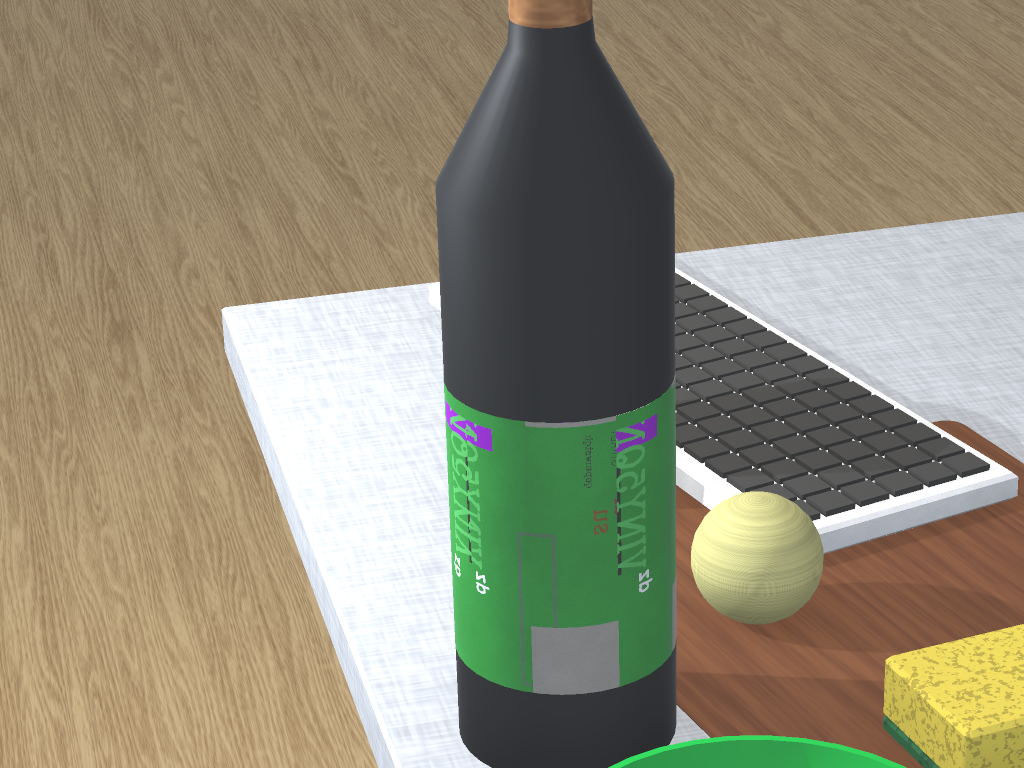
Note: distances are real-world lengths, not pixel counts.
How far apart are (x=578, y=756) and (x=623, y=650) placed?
0.047 meters

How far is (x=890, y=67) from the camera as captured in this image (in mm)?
4459

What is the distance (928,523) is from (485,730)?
0.921 feet

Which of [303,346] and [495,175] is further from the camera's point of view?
[303,346]

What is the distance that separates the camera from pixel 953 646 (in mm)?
1033

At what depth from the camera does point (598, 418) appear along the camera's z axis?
37.40 inches

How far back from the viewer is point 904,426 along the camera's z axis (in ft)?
4.132

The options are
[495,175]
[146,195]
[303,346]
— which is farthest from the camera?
[146,195]

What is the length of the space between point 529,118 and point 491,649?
212 mm

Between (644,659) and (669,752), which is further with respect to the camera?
(644,659)

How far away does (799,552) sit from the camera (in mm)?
1091

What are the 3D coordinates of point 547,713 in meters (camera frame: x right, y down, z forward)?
(0.014, 0.127, 1.000)

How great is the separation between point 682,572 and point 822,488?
83mm

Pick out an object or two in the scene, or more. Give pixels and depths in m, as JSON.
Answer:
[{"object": "bottle", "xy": [560, 406], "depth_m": 0.946}]

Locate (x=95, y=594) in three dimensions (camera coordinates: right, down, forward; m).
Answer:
(-0.454, 0.229, 2.835)

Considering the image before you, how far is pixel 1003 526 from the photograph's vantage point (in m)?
1.195

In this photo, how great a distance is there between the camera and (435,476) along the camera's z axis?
4.135 ft

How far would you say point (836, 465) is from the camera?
4.009 feet
